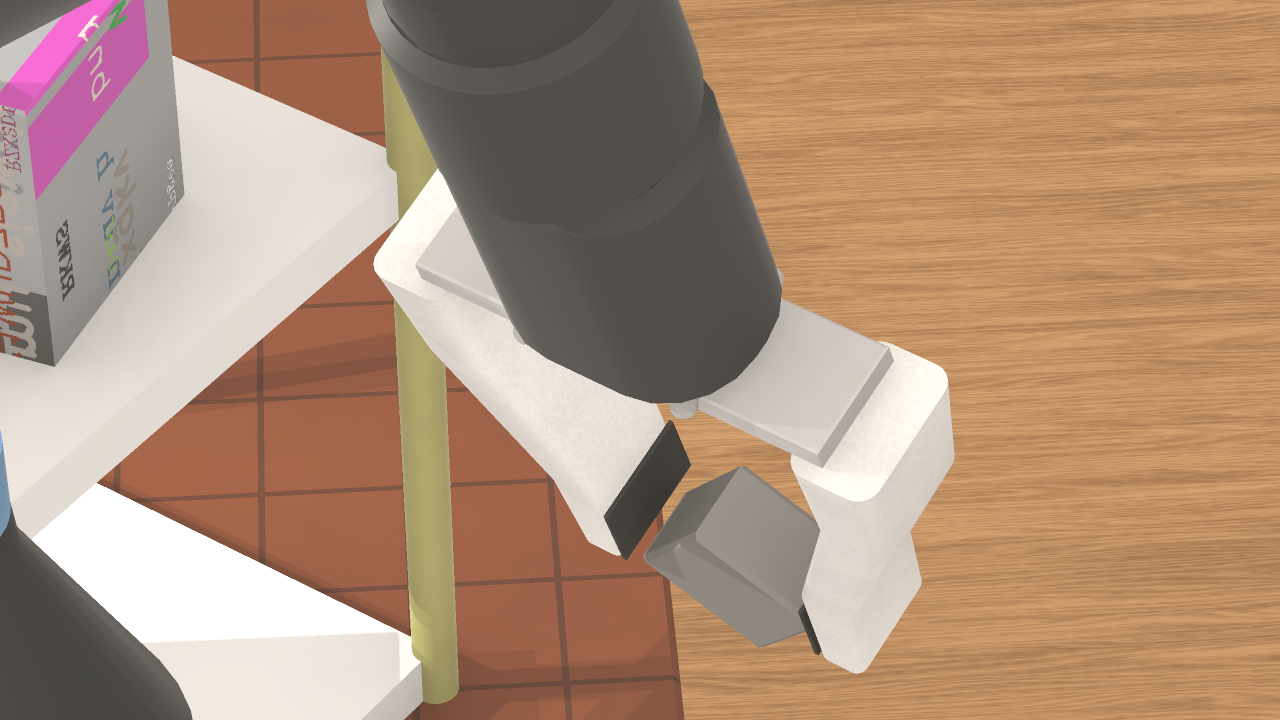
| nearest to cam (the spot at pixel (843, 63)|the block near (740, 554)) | the block near (740, 554) |
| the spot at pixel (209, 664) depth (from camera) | 3.9 ft |
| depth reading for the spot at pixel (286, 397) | 4.3 ft |
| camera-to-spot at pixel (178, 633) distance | 4.0 ft |
